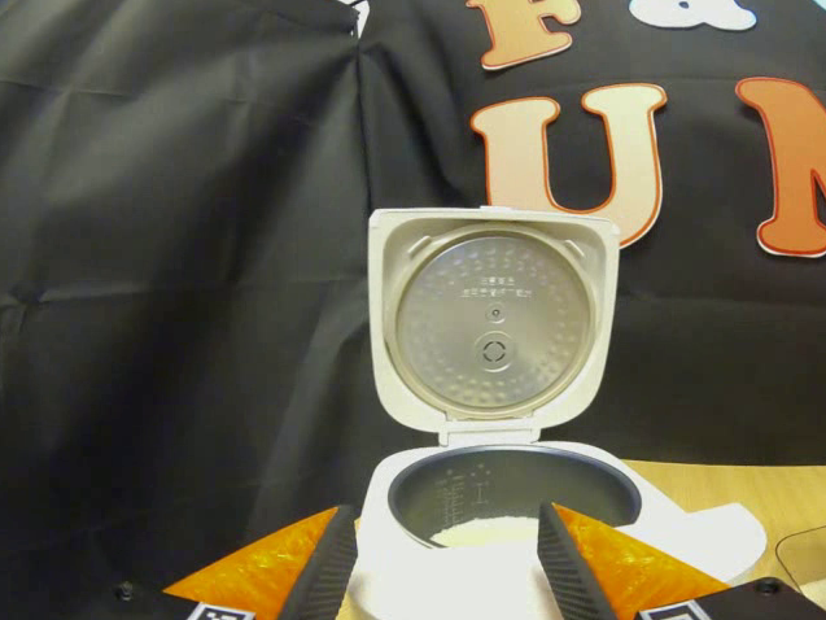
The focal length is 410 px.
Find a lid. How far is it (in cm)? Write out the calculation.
Location: (492, 278)
Endpoints: (370, 325), (610, 325)
Size in the image = 610 − 370 = 240 px
True size ≈ 23.9 cm
Distance from the camera = focal length × true size / size in the image = 410 × 23.9 / 240 = 40.8 cm
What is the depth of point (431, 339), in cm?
40.2
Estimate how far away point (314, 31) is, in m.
0.751
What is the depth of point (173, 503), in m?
0.532
